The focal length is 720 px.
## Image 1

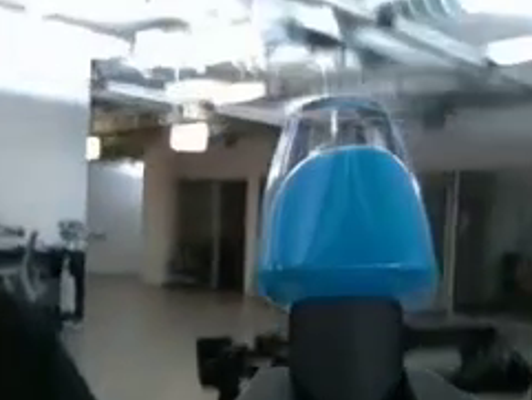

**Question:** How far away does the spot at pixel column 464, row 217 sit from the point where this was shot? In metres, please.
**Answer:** 4.9

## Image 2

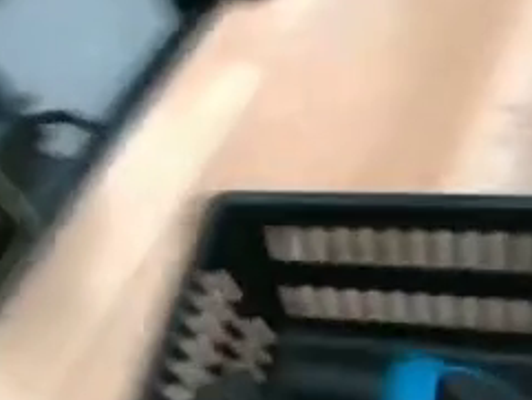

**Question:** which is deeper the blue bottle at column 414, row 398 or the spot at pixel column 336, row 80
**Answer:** spot at pixel column 336, row 80

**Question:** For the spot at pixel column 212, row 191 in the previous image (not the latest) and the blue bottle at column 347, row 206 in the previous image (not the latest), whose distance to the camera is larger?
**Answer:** spot at pixel column 212, row 191 in the previous image (not the latest)

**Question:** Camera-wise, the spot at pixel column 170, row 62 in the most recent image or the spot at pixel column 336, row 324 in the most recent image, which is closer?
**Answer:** spot at pixel column 336, row 324 in the most recent image

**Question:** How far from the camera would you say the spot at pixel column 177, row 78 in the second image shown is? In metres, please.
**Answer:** 0.3

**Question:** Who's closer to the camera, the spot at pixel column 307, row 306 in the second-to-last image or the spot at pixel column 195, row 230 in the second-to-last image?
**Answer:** spot at pixel column 307, row 306 in the second-to-last image

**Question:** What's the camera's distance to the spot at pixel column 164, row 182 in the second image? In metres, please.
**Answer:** 0.3

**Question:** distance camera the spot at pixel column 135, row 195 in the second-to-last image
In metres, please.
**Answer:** 5.4

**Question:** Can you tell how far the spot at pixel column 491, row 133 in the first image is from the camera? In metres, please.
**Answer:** 5.0

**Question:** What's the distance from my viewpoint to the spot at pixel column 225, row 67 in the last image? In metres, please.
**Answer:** 0.3

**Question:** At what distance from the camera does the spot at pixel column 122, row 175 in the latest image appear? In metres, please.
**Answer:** 0.3

